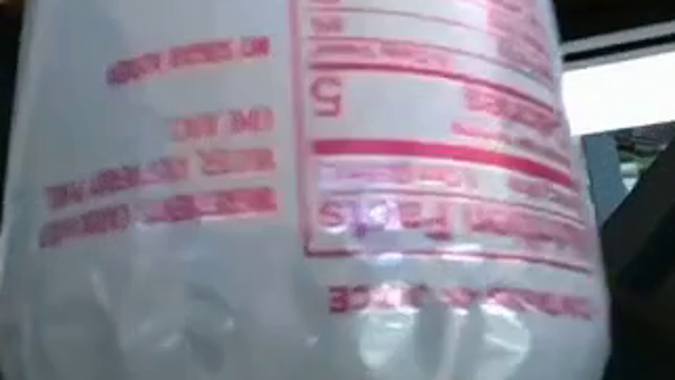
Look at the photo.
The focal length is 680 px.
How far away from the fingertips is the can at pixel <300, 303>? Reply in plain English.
The distance from the fingertips to the can at pixel <300, 303> is 5.1 centimetres.

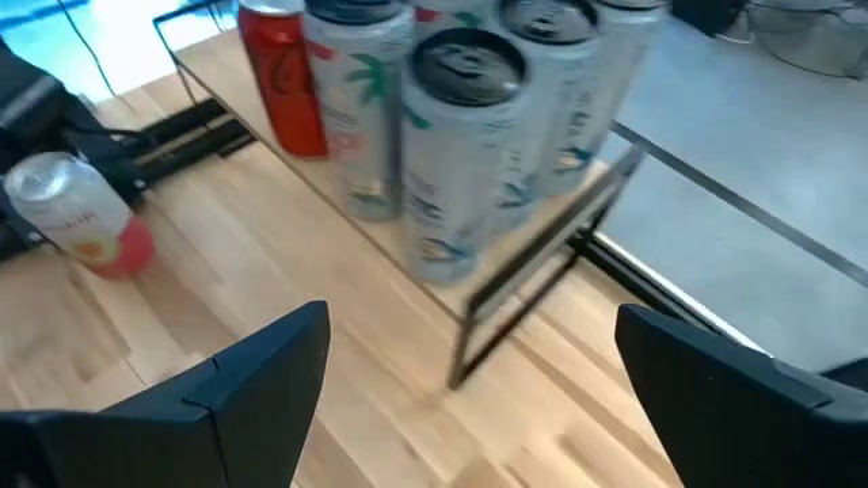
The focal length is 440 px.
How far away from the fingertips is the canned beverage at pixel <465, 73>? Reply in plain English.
The distance from the fingertips to the canned beverage at pixel <465, 73> is 12.2 centimetres.

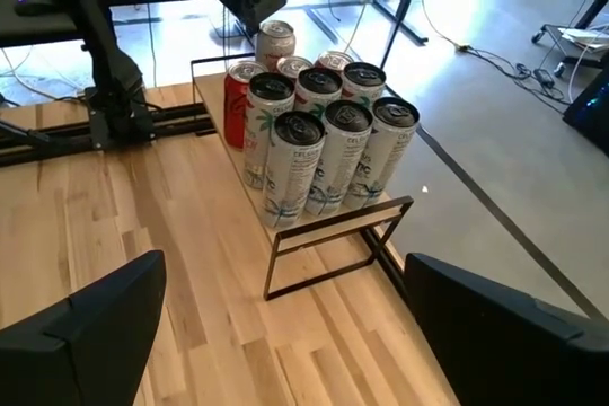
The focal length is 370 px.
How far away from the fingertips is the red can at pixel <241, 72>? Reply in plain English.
The distance from the fingertips to the red can at pixel <241, 72> is 44.0 centimetres.

